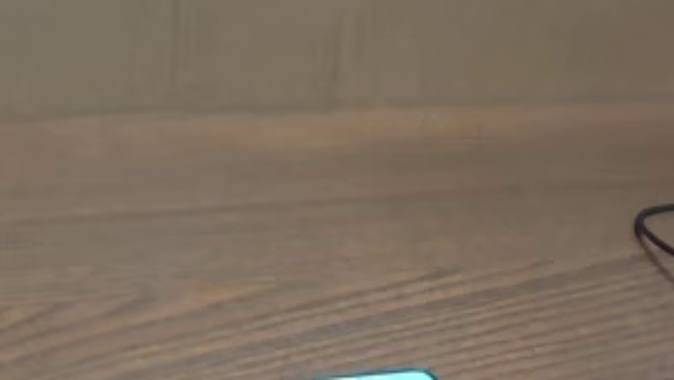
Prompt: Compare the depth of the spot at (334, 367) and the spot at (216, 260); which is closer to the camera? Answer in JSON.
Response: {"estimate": "spot at (334, 367)"}

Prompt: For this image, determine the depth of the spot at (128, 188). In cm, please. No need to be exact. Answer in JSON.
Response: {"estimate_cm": 50}

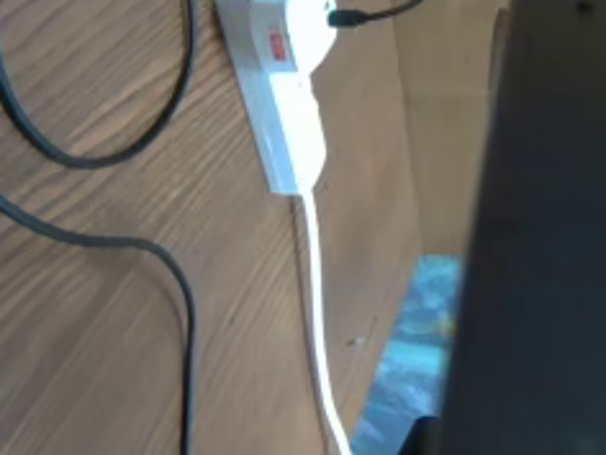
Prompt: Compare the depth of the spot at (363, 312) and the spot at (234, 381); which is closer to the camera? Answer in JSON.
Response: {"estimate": "spot at (234, 381)"}

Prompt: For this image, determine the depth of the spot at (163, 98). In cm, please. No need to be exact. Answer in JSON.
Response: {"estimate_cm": 48}

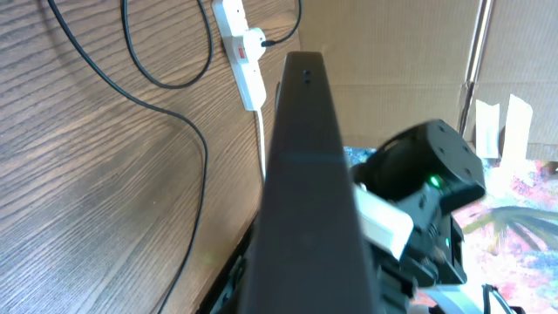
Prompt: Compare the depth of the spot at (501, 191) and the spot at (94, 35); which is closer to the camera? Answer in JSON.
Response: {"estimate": "spot at (94, 35)"}

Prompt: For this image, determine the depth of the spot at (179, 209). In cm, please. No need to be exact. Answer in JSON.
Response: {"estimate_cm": 43}

